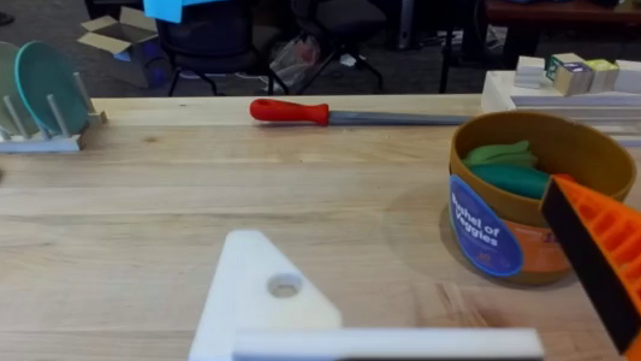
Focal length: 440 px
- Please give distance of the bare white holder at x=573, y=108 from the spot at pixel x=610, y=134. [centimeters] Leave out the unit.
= 5.9
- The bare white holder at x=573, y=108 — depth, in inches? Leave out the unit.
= 20.2
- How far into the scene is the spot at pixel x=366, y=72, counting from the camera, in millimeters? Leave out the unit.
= 2830
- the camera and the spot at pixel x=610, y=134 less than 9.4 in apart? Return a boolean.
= False
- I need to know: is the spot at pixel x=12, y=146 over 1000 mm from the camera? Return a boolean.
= False
